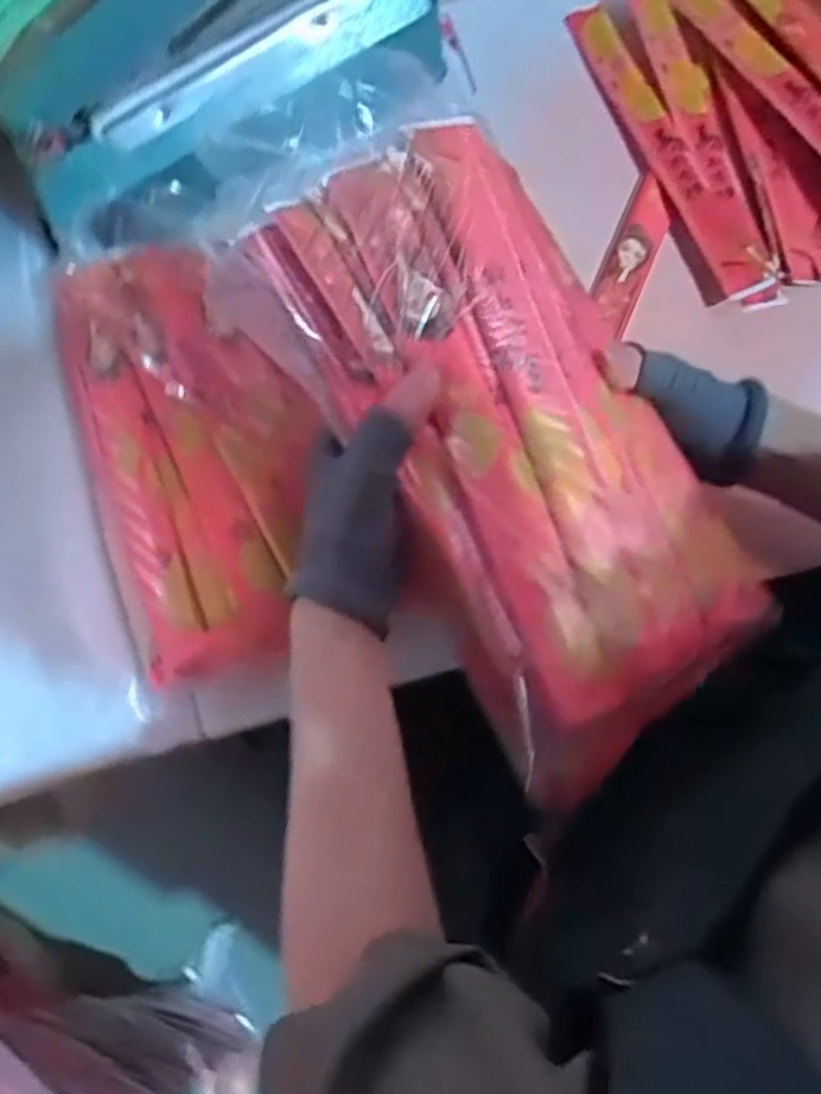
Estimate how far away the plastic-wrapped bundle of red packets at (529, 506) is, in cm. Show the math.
Opposite edges: (326, 178), (663, 709)
True size ≈ 29.9 cm
Apparent size = √((663 − 326)² + (709 − 178)²) = 629 px
Focal length ≈ 820 px
Depth = focal length × true size ÷ apparent size = 820 × 29.9 ÷ 629 = 39.0 cm
